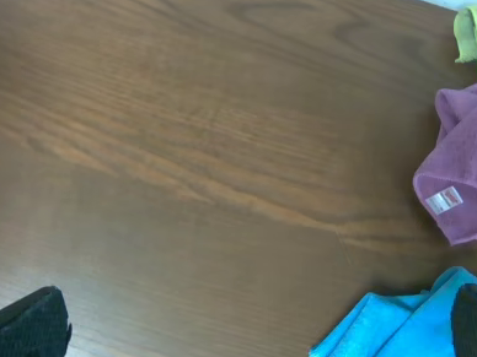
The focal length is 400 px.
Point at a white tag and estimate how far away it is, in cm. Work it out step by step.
Location: (446, 199)
Endpoints: (430, 208), (457, 193)
Span in the image = √((457 - 430)² + (208 - 193)²) = 31 px
True span ≈ 3.1 cm
Depth = focal length × true span / span in the image = 400 × 3.1 / 31 = 40.0 cm
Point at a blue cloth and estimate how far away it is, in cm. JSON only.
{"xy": [384, 352], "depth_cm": 35.0}
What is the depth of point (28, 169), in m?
0.41
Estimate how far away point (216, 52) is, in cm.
47.7
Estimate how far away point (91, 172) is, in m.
0.42
